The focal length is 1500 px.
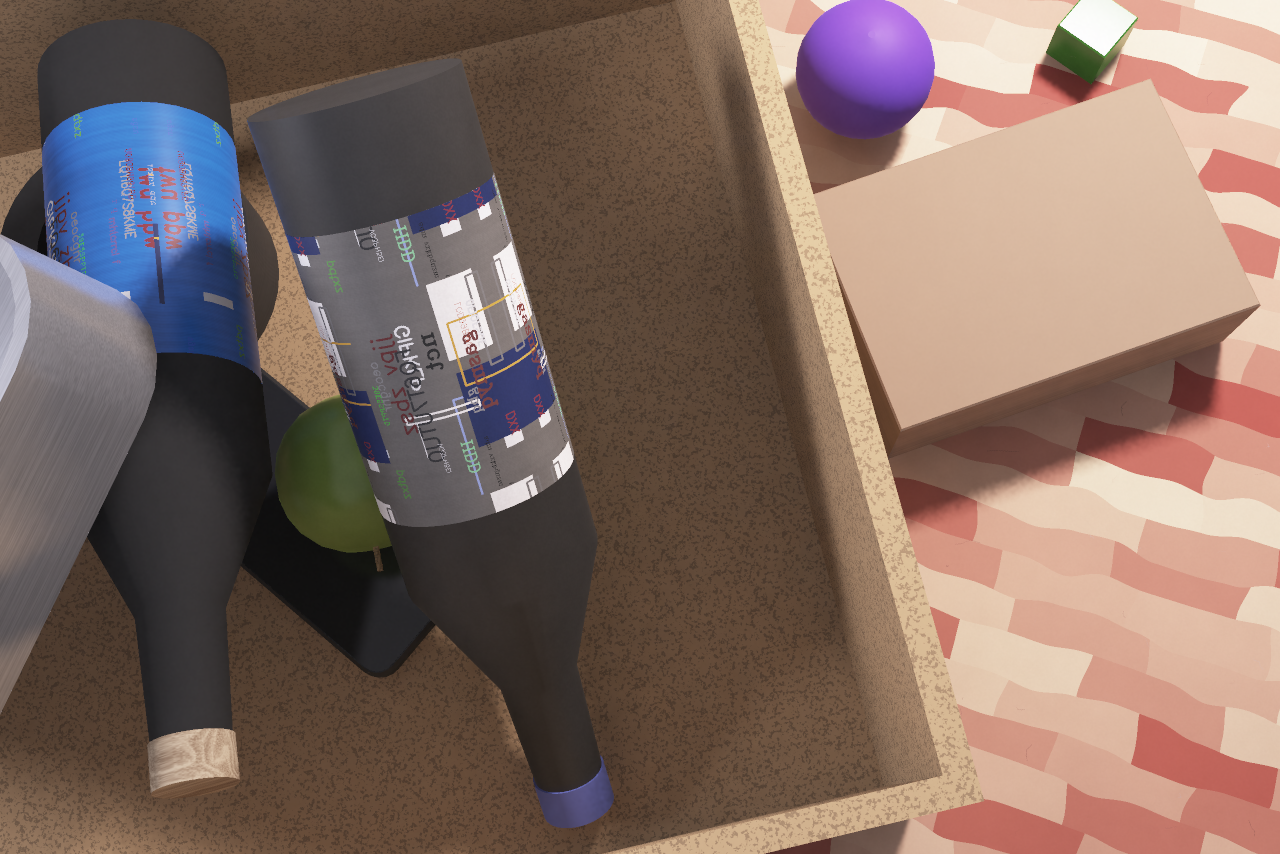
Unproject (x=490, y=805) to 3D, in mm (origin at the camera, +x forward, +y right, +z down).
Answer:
(634, -63, 160)

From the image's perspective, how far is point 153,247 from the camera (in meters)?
0.562

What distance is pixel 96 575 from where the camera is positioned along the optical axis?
66.8 centimetres

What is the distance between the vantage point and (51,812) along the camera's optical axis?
642mm

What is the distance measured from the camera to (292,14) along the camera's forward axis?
26.11 inches

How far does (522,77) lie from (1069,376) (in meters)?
0.292

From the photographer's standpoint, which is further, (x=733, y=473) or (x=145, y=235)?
(x=733, y=473)

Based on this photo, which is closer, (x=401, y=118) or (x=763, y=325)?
(x=401, y=118)

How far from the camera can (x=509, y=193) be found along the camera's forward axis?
0.705 meters

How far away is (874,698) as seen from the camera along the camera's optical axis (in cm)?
59.2

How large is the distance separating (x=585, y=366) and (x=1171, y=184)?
266 mm

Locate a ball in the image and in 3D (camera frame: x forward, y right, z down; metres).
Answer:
[865,68], at (0.651, 0.098, -0.155)

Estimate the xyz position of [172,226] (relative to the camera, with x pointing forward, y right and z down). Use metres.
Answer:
(0.569, -0.177, -0.076)

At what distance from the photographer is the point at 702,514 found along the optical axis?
0.661 m

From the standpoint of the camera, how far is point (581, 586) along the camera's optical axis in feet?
1.857

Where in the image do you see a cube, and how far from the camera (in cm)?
(1091, 36), 68.5 cm

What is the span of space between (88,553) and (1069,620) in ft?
1.420

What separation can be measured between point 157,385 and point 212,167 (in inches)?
4.07

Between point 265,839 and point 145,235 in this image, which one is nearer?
point 145,235
